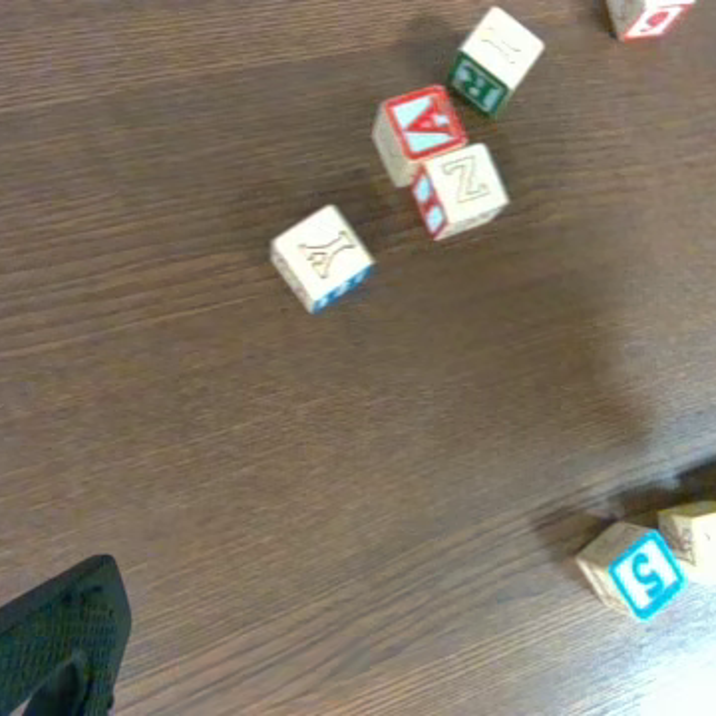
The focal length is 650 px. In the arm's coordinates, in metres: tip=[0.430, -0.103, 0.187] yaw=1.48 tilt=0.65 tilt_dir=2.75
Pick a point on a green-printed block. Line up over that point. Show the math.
Green-printed block: at (470, 80)
Going straight down, the gripper lands at: (336, 505)
Gap right in the picture: about 0.055 m
Gap up in the picture: about 0.198 m
Picture right, in the arm's axes = (cos(yaw), sin(yaw)) = (cos(1.48), sin(1.48)) = (0.091, 0.996)
Picture up, in the arm's axes = (-sin(yaw), cos(yaw)) = (-0.996, 0.091)
Move = gap right * picture right + gap up * picture up = 0.055 * (0.091, 0.996) + 0.198 * (-0.996, 0.091) = (-0.192, 0.073) m
Target = tip + move = (0.430, -0.103) + (-0.192, 0.073) = (0.238, -0.030) m
Distance to move = sqrt((-0.192)^2 + 0.073^2) = 0.205 m
Lined up before the move (within 0.02 m)? 0.205 >= 0.02, so no
